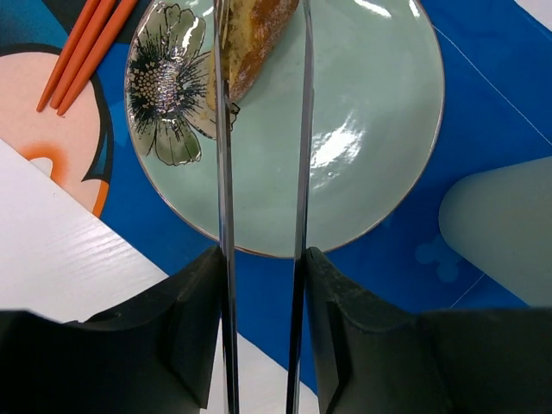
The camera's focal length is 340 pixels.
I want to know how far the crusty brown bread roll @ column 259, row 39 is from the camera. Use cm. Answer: It's 18.5 centimetres away.
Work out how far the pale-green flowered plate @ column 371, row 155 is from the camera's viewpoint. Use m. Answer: It's about 0.219 metres away.
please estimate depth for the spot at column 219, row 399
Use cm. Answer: Looks like 25.6 centimetres.
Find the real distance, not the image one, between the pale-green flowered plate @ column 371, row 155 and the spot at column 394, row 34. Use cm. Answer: Roughly 7.6 centimetres.
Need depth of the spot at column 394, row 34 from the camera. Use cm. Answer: About 20.7 centimetres.
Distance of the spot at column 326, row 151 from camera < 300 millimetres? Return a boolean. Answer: True
